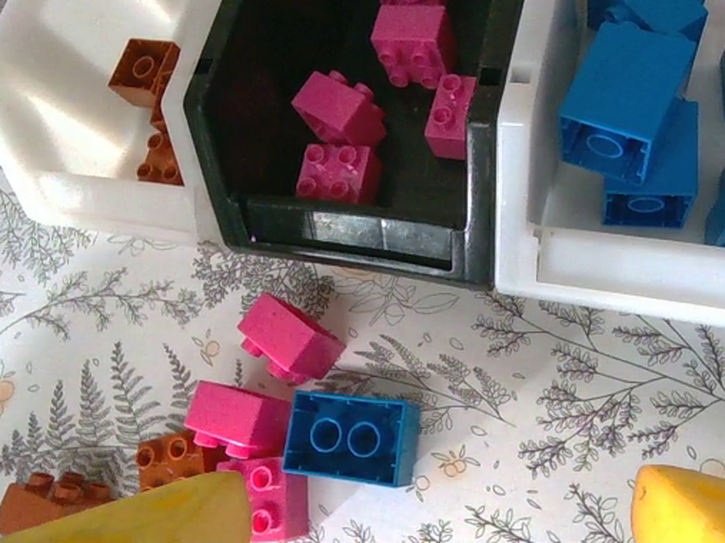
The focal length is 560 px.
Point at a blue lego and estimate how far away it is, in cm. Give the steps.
Position in the image: (628, 82)
Edges: (591, 169), (649, 32)
Size in pixels = sqrt((649 - 591)^2 + (169 - 32)^2) = 149 px
Physical size: about 4.8 cm
Depth = focal length * physical size / size in pixels = 560 * 4.8 / 149 = 18.0 cm
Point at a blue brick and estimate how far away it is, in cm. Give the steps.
Position in the image: (342, 436)
Edges: (290, 430), (414, 445)
Size in pixels = sqrt((414 - 290)^2 + (445 - 430)^2) = 125 px
Physical size: about 5.0 cm
Depth = focal length * physical size / size in pixels = 560 * 5.0 / 125 = 22.4 cm
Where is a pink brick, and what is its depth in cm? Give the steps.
Position in the image: (412, 39)
Edges: (373, 47), (455, 47)
Size in pixels = 455 - 373 = 82 px
Physical size: about 3.8 cm
Depth = focal length * physical size / size in pixels = 560 * 3.8 / 82 = 26.0 cm
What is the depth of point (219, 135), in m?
0.217
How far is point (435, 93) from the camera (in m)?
0.272
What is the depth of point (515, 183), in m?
0.181
